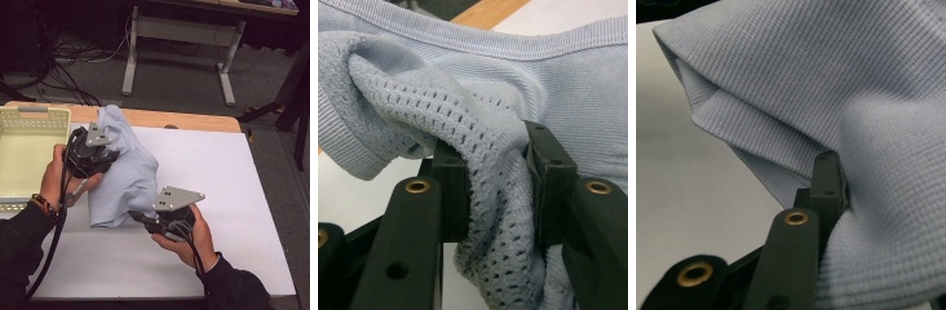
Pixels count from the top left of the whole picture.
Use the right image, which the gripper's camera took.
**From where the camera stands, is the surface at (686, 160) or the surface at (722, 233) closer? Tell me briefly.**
The surface at (722, 233) is nearer.

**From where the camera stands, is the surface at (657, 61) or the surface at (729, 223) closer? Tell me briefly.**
The surface at (729, 223) is nearer.

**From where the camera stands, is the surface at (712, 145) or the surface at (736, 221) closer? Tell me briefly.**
The surface at (736, 221) is nearer.

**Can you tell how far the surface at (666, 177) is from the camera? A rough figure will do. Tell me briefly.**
I'd say 25 cm.

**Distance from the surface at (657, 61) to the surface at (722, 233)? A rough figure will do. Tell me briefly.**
25 cm or so.

